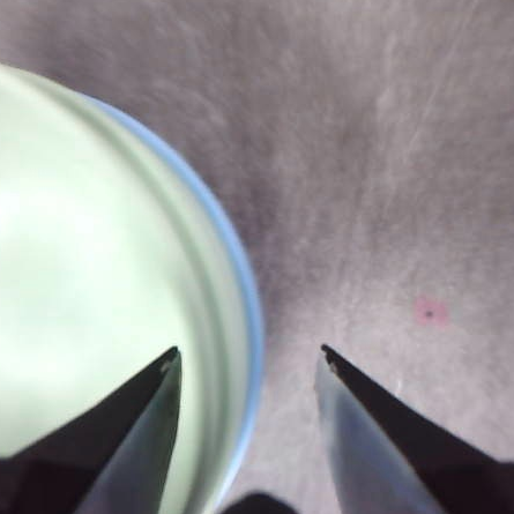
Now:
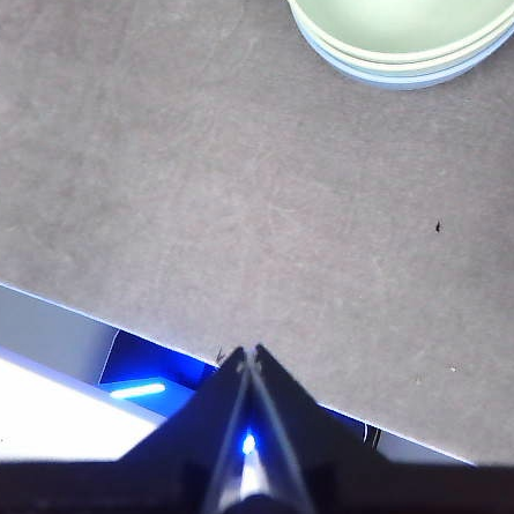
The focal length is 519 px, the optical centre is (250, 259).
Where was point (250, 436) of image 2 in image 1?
moved
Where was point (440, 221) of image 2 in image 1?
out of view
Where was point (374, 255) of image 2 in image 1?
out of view
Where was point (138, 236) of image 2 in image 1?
out of view
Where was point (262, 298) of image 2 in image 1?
out of view
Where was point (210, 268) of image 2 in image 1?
out of view
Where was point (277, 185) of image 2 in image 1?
out of view
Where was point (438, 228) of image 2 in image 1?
out of view
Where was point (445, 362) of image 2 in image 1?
out of view
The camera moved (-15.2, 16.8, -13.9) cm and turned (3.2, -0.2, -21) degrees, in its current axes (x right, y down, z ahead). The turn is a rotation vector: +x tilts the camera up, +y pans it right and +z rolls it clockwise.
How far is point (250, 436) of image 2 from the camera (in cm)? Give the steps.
Same point in image 1: it moved, so can't triangulate
Depth by eye: about 11.9 cm
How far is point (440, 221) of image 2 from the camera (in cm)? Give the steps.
Same point in image 1: out of view, so can't triangulate
Depth by eye: about 32.2 cm
